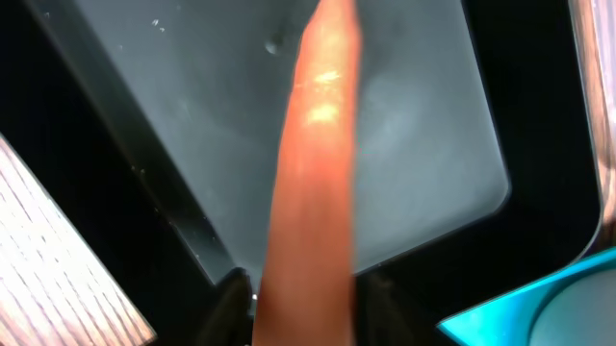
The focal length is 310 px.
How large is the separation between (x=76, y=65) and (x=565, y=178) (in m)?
0.21

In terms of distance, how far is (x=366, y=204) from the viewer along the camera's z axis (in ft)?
0.53

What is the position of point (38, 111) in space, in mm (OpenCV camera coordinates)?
(-102, -24, 117)

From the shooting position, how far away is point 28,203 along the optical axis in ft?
0.49

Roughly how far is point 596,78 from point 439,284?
12.7cm

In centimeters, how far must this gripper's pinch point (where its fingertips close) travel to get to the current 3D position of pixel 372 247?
8.2

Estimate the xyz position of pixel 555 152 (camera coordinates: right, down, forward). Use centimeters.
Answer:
(10.4, -0.9, 13.1)

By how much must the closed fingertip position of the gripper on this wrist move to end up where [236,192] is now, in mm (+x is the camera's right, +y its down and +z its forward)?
(-35, -25, 60)

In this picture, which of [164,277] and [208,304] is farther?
[164,277]

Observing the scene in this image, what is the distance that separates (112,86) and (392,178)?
137mm

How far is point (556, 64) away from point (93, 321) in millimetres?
248

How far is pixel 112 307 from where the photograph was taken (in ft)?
0.55

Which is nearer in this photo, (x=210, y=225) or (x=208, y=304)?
(x=208, y=304)

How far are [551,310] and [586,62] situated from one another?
13.8 cm

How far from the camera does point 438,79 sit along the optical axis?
0.15 meters

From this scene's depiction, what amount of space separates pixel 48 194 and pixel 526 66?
0.19 m

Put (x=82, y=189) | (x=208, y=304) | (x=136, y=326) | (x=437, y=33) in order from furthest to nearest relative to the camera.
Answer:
(x=136, y=326) > (x=437, y=33) > (x=82, y=189) > (x=208, y=304)

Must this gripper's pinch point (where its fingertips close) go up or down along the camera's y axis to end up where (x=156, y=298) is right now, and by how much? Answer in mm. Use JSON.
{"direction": "down", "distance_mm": 18}

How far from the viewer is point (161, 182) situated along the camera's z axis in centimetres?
15.0

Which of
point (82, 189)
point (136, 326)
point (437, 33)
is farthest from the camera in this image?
point (136, 326)

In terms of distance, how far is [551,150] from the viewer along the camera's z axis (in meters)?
0.13

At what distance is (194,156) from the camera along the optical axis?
0.15 metres

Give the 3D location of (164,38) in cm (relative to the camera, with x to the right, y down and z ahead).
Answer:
(-6.2, -5.8, 13.4)

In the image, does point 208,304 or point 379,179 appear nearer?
point 208,304

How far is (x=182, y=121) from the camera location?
0.14 m

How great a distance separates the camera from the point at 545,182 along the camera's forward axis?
142 millimetres

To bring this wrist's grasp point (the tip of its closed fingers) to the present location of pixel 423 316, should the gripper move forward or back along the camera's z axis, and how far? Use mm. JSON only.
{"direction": "back", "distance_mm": 29}
